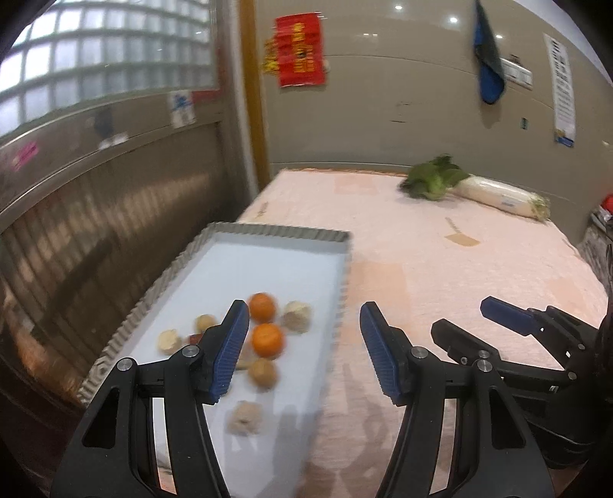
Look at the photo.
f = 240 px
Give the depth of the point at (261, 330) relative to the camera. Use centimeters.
About 21 centimeters.
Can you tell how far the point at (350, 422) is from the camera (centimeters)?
About 15 centimeters.
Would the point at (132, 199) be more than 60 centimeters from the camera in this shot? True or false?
False.
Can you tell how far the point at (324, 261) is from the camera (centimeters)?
About 33 centimeters.
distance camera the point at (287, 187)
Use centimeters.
About 58 centimeters.
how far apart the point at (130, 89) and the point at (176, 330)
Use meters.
About 0.41 meters.
